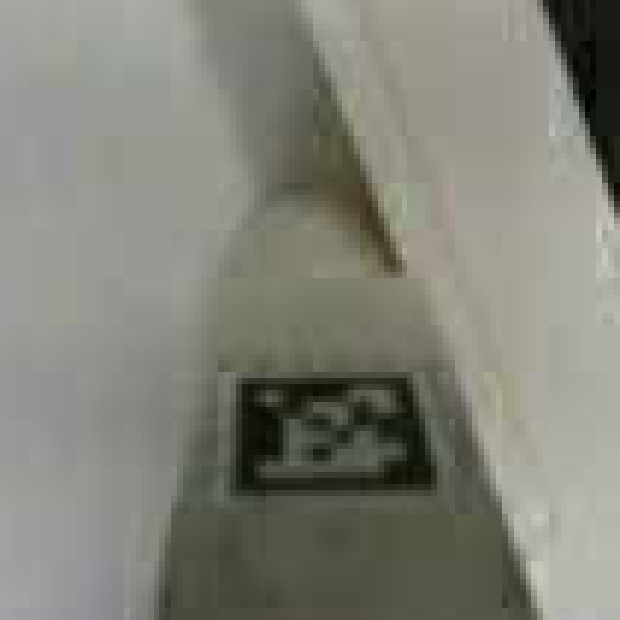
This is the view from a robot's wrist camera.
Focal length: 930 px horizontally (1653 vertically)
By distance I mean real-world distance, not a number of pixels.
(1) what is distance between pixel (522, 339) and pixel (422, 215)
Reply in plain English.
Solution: Pixel (422, 215) lies at a distance from pixel (522, 339) of about 1.9 centimetres.
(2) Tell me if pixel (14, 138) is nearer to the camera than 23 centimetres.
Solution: Yes.
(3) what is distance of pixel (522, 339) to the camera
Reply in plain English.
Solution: From the lens, pixel (522, 339) is about 13.9 centimetres away.
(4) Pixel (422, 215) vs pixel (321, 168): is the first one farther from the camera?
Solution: No.
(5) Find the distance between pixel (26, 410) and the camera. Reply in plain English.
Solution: The z-distance from the camera to pixel (26, 410) is 16.0 centimetres.
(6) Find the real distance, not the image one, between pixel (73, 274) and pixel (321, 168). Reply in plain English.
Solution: The direct distance between pixel (73, 274) and pixel (321, 168) works out to 4.3 centimetres.
